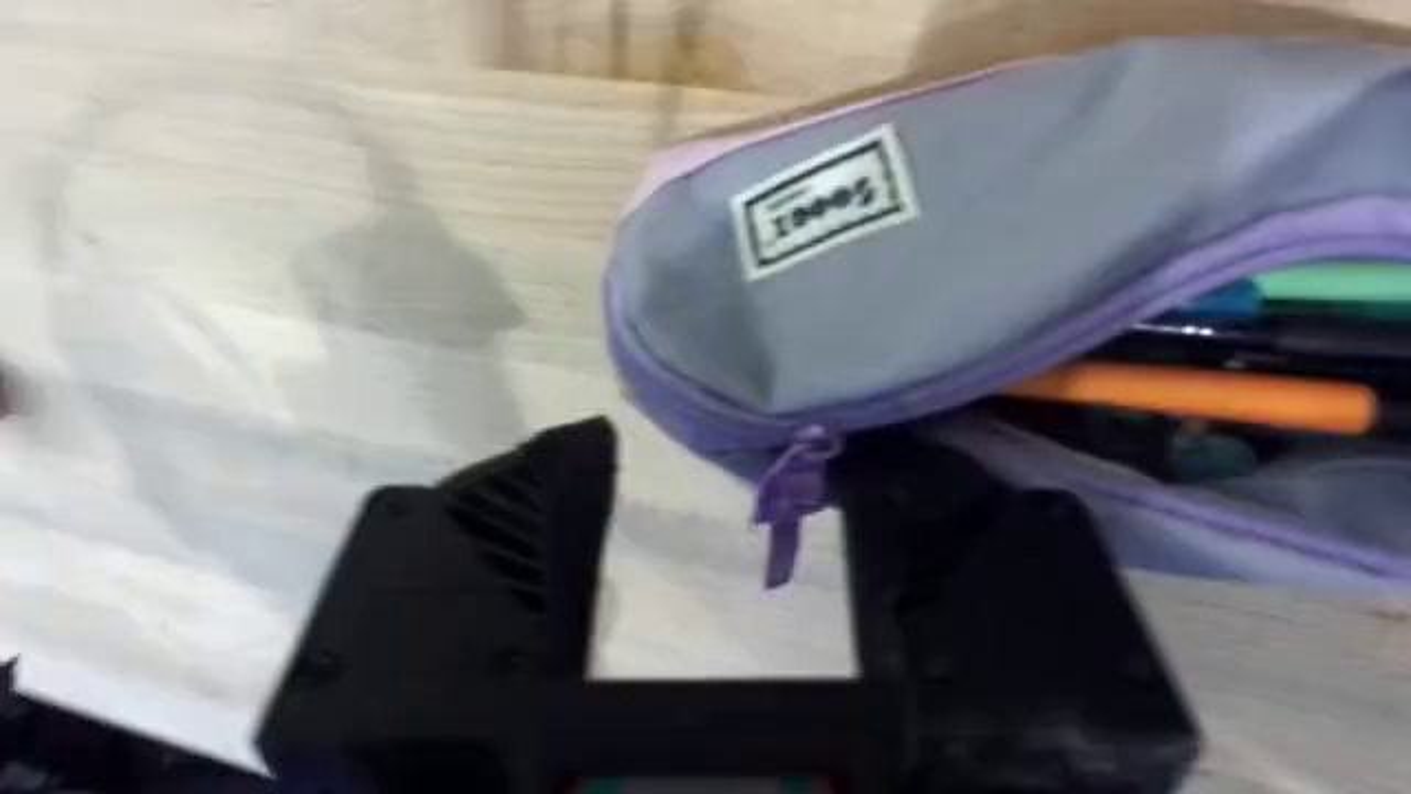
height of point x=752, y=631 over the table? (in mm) roughly 0 mm
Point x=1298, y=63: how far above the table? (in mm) roughly 51 mm
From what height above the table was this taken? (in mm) roughly 218 mm
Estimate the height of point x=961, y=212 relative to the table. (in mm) roughly 62 mm
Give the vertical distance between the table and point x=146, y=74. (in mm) roughly 0 mm
